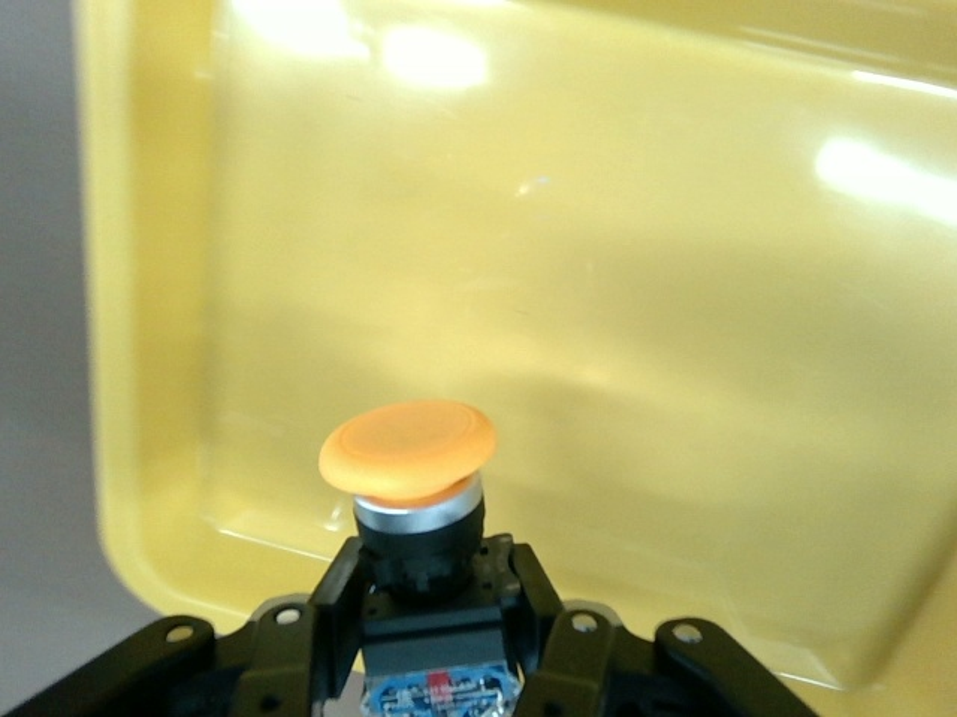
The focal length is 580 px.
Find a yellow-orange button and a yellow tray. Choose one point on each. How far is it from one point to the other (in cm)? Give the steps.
Yellow-orange button: pixel (399, 454), depth ≈ 12.4 cm
Yellow tray: pixel (649, 230), depth ≈ 18.6 cm
Difference in the image plane ≈ 9.5 cm
Depth difference = 18.6 - 12.4 = 6.2 cm
Straight-line distance = √(difference in the image plane² + depth difference²) = √(9.5² + 6.2²) = 11.3 cm
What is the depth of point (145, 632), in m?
0.111
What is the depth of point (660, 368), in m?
0.200
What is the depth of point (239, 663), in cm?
10.7
